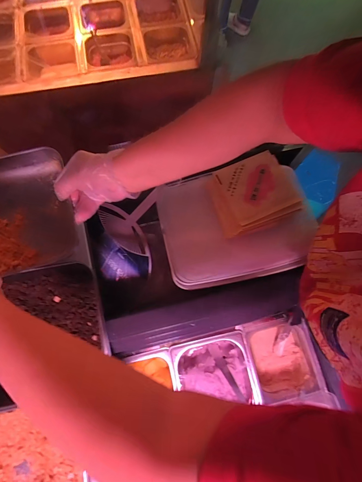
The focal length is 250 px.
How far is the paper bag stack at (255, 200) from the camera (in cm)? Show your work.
Edges: (216, 212), (294, 180)
Physical size ≈ 17.3 cm
Size in pixels = √((294 - 216)² + (212 - 180)²) = 84 px
Depth = focal length · physical size / size in pixels = 250 · 17.3 / 84 = 51.5 cm
